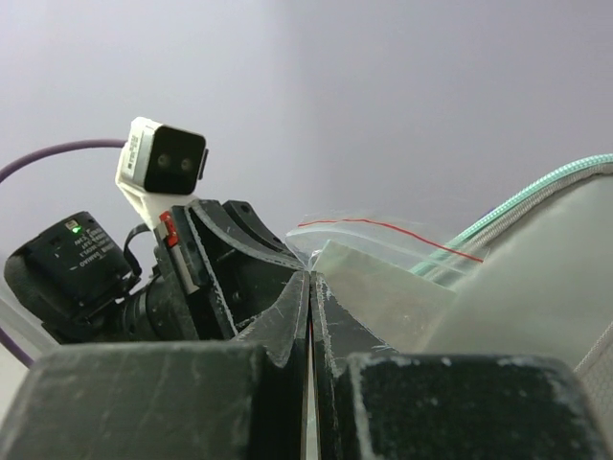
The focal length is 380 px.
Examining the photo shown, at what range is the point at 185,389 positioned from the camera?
0.103 feet

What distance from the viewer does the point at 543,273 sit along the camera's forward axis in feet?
0.541

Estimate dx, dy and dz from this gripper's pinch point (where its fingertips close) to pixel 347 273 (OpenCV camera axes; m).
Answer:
(0.016, -0.002, 0.015)

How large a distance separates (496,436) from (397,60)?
1.930 feet

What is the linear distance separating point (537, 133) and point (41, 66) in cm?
75.0

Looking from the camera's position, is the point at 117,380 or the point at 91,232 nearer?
the point at 117,380

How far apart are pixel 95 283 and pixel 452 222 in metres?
0.500

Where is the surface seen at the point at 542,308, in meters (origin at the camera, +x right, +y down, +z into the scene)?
(0.102, 0.032, 0.167)

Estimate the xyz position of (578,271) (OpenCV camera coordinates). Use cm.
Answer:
(11.6, 1.6, 16.4)

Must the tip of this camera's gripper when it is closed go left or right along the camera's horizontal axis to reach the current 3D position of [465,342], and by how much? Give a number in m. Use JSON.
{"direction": "right", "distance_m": 0.070}

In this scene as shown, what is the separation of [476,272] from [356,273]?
0.054 meters

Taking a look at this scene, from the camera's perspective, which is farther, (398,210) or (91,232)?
(398,210)

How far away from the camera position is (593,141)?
54.9 cm

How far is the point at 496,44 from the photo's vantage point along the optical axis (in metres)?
0.529

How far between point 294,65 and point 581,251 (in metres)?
0.486

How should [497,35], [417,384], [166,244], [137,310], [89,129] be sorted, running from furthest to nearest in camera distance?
[89,129] > [497,35] > [137,310] > [166,244] > [417,384]

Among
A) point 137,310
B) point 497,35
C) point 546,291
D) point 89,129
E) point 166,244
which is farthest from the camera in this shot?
point 89,129

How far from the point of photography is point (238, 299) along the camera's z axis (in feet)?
0.666

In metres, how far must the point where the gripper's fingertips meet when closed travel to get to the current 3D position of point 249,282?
0.066

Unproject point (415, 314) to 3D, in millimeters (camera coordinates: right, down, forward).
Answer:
(44, 35, 166)

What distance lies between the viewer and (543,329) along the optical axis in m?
0.169

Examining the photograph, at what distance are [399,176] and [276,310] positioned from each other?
19.99 inches

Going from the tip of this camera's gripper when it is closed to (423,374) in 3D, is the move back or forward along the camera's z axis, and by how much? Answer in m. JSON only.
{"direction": "back", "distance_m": 0.117}

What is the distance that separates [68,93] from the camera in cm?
57.0

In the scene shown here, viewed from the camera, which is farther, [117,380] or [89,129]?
[89,129]

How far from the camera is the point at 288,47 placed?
1.787ft

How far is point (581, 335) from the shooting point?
169mm
